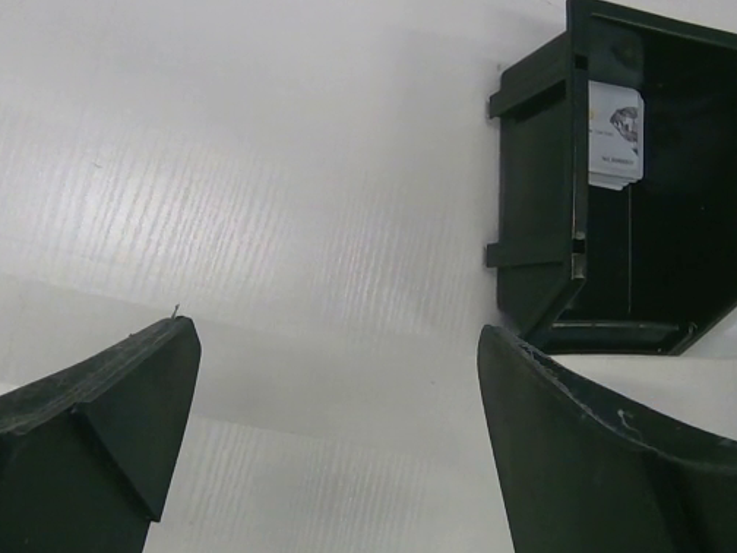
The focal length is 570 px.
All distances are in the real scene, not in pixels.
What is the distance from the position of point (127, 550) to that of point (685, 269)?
0.339 m

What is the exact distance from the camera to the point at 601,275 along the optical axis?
371mm

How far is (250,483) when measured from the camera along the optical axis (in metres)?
0.301

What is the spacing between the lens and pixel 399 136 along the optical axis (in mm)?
334

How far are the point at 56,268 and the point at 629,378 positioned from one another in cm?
35.0

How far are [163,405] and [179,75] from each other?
0.227 meters

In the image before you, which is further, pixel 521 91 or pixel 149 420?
pixel 521 91

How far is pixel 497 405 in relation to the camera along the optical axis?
12.8 cm

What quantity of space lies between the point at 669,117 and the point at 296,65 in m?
0.234

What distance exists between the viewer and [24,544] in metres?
0.072

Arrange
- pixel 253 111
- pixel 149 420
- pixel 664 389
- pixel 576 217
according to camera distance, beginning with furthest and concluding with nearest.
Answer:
1. pixel 664 389
2. pixel 253 111
3. pixel 576 217
4. pixel 149 420

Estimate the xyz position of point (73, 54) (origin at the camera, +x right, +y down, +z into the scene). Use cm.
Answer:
(-15.0, -11.3, 28.1)

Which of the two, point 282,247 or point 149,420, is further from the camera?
point 282,247

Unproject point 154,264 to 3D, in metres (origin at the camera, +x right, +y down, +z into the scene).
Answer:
(-0.111, -0.007, 0.290)

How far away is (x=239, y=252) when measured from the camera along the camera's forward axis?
11.94 inches

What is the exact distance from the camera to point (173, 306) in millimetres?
293

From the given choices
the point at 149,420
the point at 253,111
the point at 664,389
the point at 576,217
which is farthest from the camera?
the point at 664,389

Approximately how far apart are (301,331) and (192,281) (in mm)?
64

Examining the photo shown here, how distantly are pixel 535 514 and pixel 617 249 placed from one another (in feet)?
1.022

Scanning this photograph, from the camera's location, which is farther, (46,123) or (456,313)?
(456,313)

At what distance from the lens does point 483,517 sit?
34.1 centimetres

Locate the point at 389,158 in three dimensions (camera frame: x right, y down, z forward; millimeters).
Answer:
(12, -69, 331)

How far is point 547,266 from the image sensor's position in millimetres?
291
